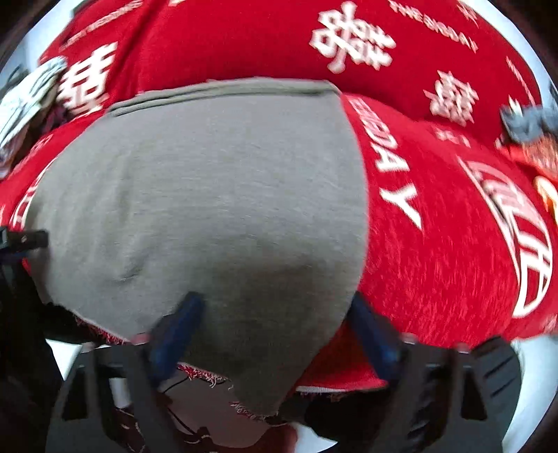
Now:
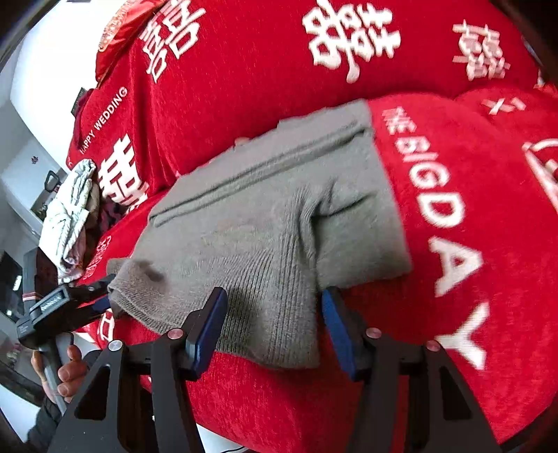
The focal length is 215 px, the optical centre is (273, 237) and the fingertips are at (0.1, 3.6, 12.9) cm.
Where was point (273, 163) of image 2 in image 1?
[254, 87]
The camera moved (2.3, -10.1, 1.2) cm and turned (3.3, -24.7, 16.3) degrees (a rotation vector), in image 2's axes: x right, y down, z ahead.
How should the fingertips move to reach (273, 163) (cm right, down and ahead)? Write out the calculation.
In image 1: (254, 87)
Lens distortion: too large to triangulate
Depth ~ 23.6 cm
Right of the camera ~ 0.0 cm
Down from the camera ~ -8.5 cm
Offset = (right, down, depth) - fingertips = (0.0, -8.5, 23.6) - (0.1, 3.6, 12.9) = (-0.1, -12.1, 10.7) cm
Would the fingertips close on that exact spot? no
